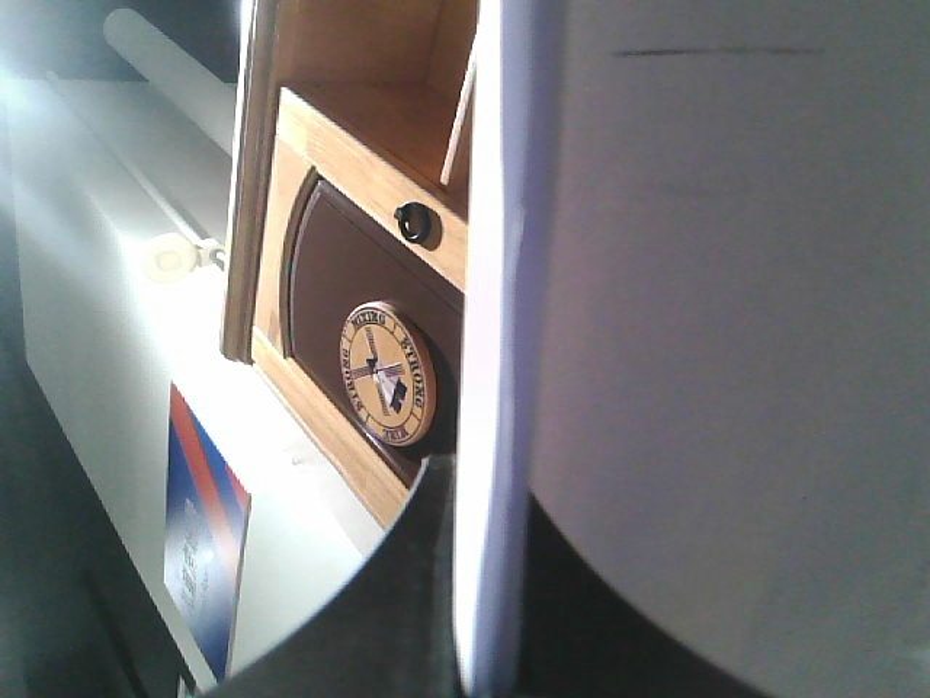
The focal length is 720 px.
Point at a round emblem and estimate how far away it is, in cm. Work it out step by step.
Location: (388, 377)
Opposite edges: (370, 303), (405, 444)
Span in pixels = sqrt((405 - 370)^2 + (444 - 303)^2) = 145 px
True span: about 18.2 cm
Distance from the camera = focal length * true span / span in pixels = 720 * 18.2 / 145 = 90.4 cm
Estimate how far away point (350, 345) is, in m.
0.957
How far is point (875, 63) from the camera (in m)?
0.292
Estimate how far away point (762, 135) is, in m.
0.258
